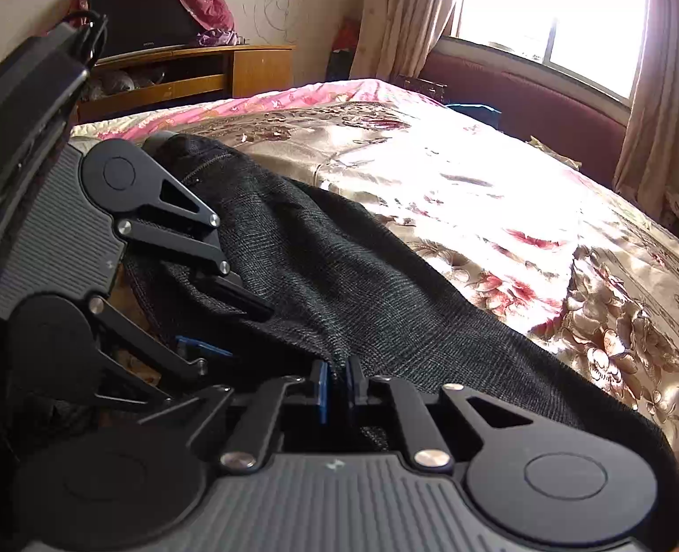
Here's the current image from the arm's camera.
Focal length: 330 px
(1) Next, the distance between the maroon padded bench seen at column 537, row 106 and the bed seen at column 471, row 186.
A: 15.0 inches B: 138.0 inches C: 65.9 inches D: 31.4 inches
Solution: C
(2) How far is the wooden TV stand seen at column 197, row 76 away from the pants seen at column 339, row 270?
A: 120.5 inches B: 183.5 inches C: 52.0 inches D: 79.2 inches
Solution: C
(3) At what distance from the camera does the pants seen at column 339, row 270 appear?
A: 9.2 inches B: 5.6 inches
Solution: A
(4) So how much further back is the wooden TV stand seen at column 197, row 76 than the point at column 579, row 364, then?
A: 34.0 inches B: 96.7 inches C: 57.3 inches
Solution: A
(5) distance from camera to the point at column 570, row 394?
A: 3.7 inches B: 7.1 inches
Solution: B
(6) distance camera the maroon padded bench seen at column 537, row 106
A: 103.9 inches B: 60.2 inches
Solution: B
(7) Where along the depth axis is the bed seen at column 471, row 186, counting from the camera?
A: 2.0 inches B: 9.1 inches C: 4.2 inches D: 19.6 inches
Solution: D
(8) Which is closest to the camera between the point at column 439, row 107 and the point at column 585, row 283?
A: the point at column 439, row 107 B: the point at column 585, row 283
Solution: B
